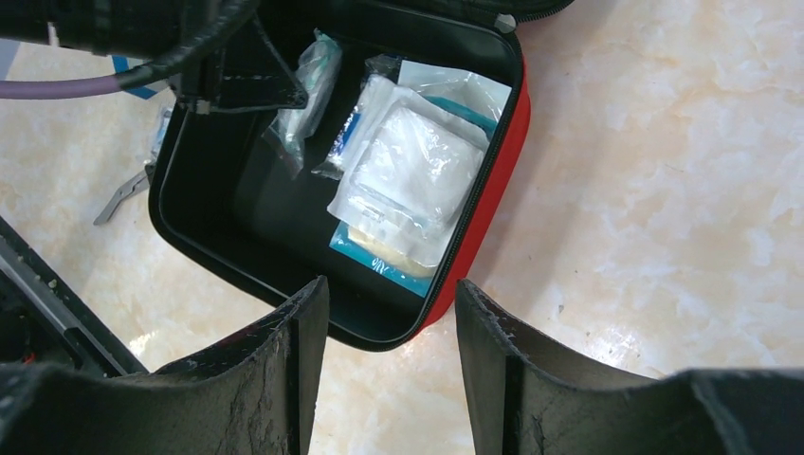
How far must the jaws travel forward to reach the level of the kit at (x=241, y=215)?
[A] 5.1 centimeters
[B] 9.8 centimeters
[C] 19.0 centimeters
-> C
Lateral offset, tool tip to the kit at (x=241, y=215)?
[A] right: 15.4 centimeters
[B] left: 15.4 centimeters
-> B
